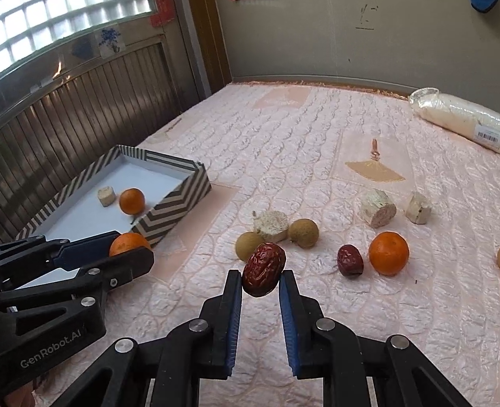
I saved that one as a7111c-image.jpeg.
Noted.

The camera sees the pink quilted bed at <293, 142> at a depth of 340 mm.
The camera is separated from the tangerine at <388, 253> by 158 mm.
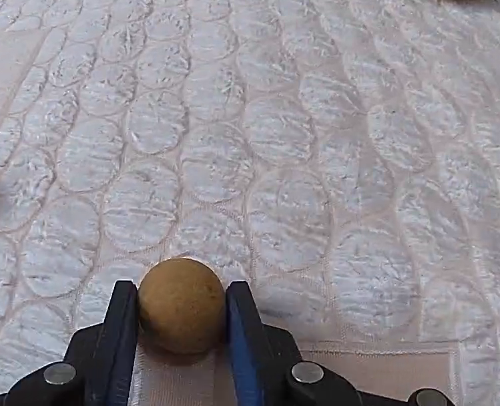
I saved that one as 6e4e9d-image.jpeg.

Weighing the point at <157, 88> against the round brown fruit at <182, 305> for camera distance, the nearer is the round brown fruit at <182, 305>.
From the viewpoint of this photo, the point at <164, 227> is 148 mm away.
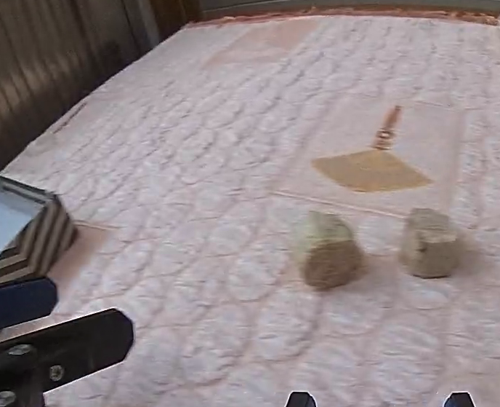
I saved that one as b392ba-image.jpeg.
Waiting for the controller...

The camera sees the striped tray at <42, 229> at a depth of 276 mm.
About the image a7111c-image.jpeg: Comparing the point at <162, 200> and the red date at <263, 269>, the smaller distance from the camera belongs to the red date at <263, 269>.
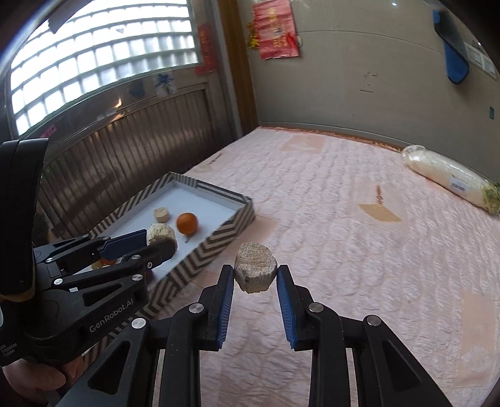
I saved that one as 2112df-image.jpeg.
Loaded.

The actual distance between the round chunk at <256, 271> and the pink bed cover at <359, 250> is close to 166 mm.
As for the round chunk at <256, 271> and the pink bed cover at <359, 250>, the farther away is the pink bed cover.
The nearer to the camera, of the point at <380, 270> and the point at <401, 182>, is the point at <380, 270>.
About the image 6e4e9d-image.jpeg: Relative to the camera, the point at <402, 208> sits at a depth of 153 mm.
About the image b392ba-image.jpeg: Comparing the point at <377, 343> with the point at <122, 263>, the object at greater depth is the point at <122, 263>.
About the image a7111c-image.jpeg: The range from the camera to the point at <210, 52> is 693 mm.
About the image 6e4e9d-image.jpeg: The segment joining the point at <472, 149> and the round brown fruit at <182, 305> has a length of 148 mm.
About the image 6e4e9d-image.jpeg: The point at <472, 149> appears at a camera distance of 172 mm.
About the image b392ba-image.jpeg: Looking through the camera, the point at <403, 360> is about 163 mm away.
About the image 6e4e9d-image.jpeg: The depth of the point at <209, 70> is 206 mm.
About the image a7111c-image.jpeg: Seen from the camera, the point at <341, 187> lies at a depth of 256 mm.
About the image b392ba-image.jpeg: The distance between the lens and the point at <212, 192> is 292 mm.
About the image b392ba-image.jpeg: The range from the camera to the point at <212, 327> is 206 mm.
